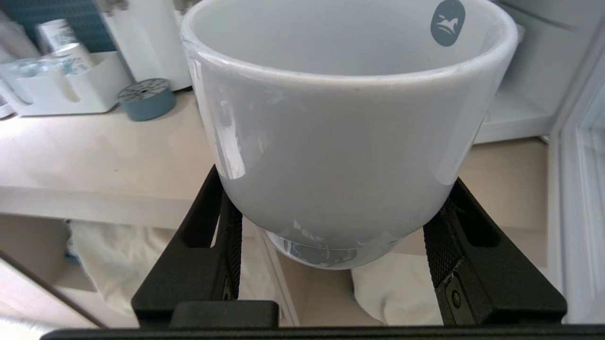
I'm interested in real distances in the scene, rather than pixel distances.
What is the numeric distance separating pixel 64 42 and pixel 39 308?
1.05 m

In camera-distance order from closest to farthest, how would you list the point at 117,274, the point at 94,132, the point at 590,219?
the point at 590,219 < the point at 94,132 < the point at 117,274

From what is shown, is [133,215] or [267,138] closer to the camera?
[267,138]

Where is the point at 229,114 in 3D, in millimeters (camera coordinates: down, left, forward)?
(-12, 15, 64)

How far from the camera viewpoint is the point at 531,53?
46.0cm

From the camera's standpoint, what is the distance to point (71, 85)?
731 mm

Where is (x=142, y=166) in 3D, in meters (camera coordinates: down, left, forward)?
(-0.006, 0.306, 0.576)

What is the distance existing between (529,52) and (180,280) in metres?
0.59

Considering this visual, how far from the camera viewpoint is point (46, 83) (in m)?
0.74

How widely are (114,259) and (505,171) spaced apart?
3.448ft

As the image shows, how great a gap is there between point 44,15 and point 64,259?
30.35 inches

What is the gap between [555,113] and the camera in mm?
440

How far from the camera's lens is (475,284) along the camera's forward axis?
2.71 inches

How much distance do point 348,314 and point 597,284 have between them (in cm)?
64.9

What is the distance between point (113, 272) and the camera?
0.95 metres

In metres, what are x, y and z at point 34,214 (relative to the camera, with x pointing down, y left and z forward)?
(0.098, 0.585, 0.654)

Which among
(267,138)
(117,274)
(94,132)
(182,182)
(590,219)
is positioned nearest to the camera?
(267,138)

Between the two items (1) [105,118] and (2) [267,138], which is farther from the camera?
(1) [105,118]

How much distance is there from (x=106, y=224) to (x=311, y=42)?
1036 mm

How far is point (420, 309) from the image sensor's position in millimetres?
731

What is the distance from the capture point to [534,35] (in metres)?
0.45

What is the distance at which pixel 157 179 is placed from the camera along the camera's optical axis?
1.782 ft

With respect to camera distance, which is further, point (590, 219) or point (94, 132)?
point (94, 132)
